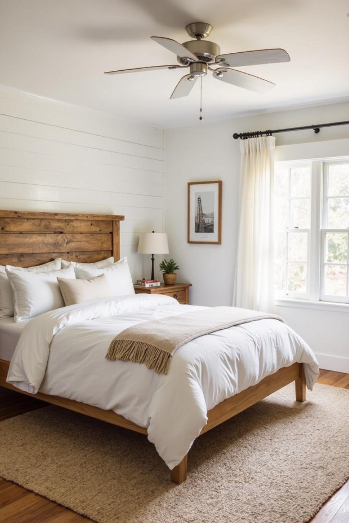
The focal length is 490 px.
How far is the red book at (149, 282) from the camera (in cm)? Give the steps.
Opposite edges: (136, 283), (159, 282)
Actual size ≈ 25.1 cm
Size in the image = √((159 − 136)² + (283 − 282)²) = 23 px
Distance from the camera = focal length × actual size ÷ size in the image = 490 × 25.1 ÷ 23 = 534.7 cm
